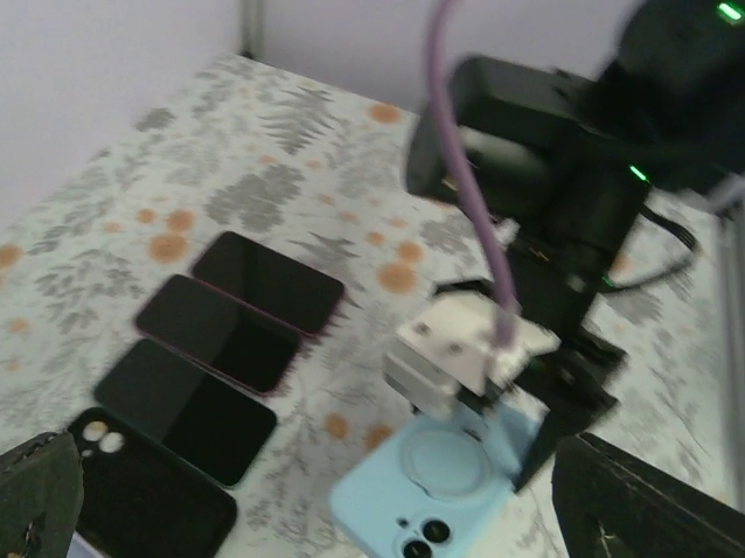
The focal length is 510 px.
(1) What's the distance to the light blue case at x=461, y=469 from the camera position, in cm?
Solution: Roughly 31.0 cm from the viewpoint.
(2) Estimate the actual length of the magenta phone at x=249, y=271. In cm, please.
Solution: It's about 14.4 cm long.
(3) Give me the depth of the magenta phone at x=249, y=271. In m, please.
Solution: Close to 0.507 m.
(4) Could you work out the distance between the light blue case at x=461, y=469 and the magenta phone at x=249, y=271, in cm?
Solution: Around 27.9 cm, point to point.
